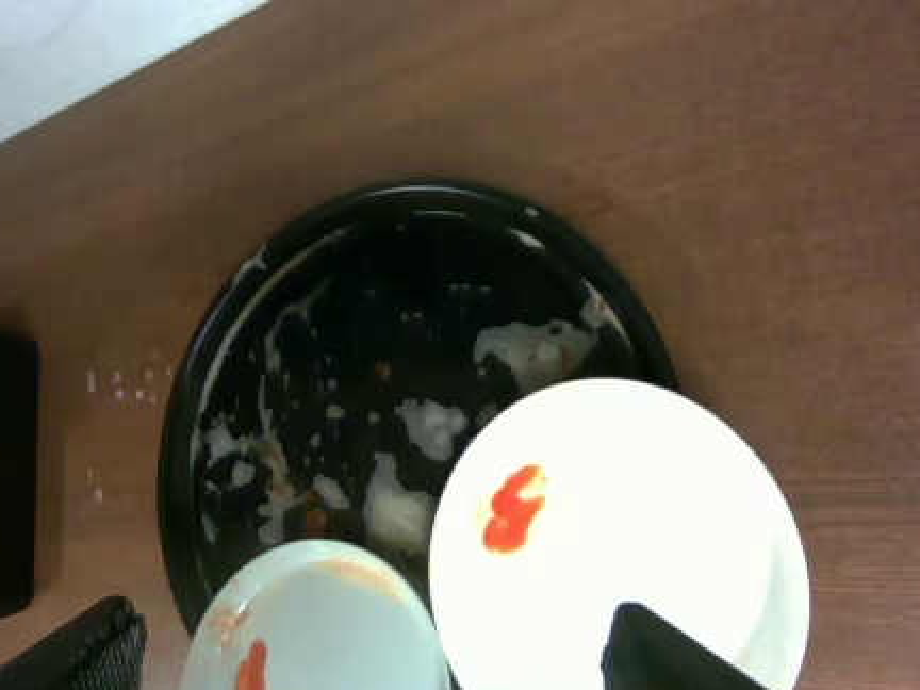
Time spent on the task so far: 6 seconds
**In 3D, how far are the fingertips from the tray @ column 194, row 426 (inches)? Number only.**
17.7

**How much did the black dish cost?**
can't tell from the photo

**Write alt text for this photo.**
Two pale dishes with red smears overlap a messy black round dish on a brown wooden surface.

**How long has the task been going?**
The task has been going for 6 seconds.

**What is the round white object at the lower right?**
a plate with a red smear

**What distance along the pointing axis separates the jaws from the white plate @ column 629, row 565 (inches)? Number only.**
7.9

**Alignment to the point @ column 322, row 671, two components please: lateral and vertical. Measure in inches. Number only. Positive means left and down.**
(+1.2, +10.6)

